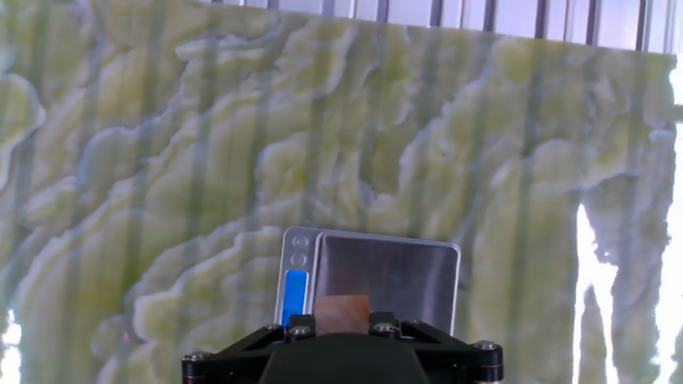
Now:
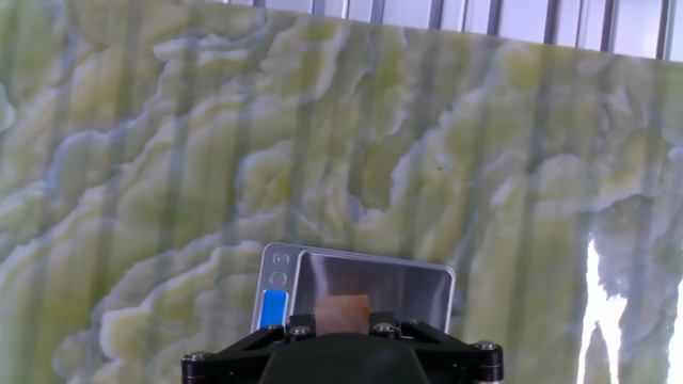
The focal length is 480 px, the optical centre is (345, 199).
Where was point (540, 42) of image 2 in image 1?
[531, 37]
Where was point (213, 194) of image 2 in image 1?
[235, 184]
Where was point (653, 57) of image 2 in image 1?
[633, 49]
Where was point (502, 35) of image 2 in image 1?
[496, 31]
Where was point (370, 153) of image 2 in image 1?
[379, 142]
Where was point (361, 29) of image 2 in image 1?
[368, 28]
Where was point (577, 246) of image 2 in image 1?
[569, 222]
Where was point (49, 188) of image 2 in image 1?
[80, 182]
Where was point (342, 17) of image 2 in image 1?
[349, 17]
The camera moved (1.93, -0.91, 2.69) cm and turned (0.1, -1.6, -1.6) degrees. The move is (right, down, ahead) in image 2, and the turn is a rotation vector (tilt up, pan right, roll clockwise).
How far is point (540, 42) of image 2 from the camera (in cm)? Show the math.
In image 1: (531, 37)
Lens distortion: small
Corrected for the turn = (531, 37) rotated by (-0.1, 1.6, 1.6) degrees = (551, 42)
Parallax in x = 551 - 540 = 11 px
Pixels from centre = 551 - 345 = 206 px
Depth = (focal length * move right - pixels from centre * move ahead) / parallax = (480 * 1.93 - 206 * 2.69) / 11 = (926.4 - 554.14) / 11 = 372.26 / 11 = 33.8 cm
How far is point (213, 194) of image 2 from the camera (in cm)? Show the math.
In image 1: (235, 184)
Lens distortion: small
Corrected for the turn = (235, 184) rotated by (-0.1, 1.6, 1.6) degrees = (249, 182)
Parallax in x = 249 - 213 = 36 px
Pixels from centre = 249 - 345 = -96 px
Depth = (focal length * move right - pixels from centre * move ahead) / parallax = (480 * 1.93 - (-96) * 2.69) / 36 = (926.4 - (-258.24)) / 36 = 1184.64 / 36 = 32.9 cm
